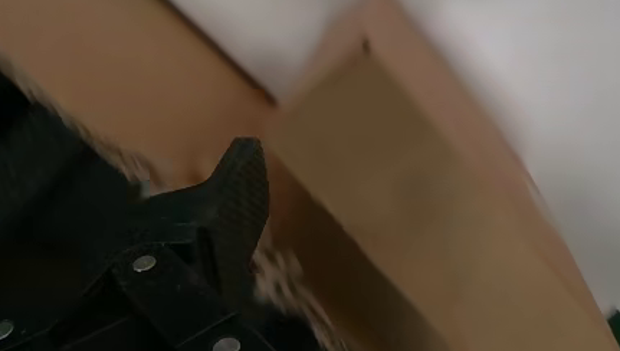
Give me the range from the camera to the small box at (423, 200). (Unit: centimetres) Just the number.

22.6

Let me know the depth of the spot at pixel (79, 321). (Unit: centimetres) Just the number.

10.7

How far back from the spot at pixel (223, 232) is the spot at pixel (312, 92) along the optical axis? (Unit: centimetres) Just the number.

8.1

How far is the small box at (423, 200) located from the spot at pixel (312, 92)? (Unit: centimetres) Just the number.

5.6

